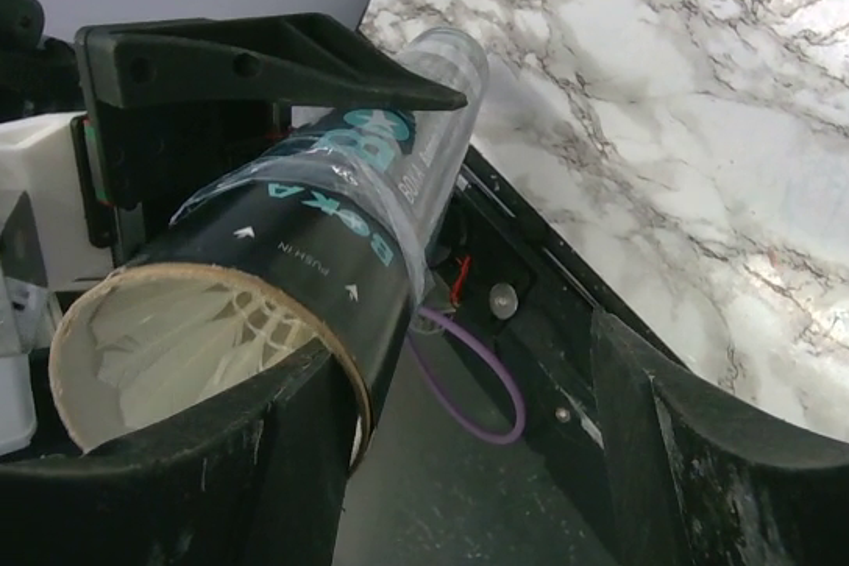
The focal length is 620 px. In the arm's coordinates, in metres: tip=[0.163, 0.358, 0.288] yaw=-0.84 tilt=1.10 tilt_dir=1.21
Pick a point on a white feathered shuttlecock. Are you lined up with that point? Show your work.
White feathered shuttlecock: pixel (178, 342)
Spot straight below the gripper: (808, 290)
Gap right in the picture ≈ -0.046 m
Gap up in the picture ≈ -0.003 m
Picture right, in the arm's axes = (cos(yaw), sin(yaw)) = (cos(-0.84), sin(-0.84)) = (0.667, -0.745)
Picture up, in the arm's axes = (-sin(yaw), cos(yaw)) = (0.745, 0.667)
Move = gap right · picture right + gap up · picture up = -0.046 · (0.667, -0.745) + (-0.003) · (0.745, 0.667) = (-0.033, 0.032) m
New position = tip + move = (0.163, 0.358) + (-0.033, 0.032) = (0.130, 0.390) m
Length of the move = √((-0.033)² + 0.032²) = 0.046 m
Lined up (within 0.02 m)? 0.046 ≥ 0.02, so no
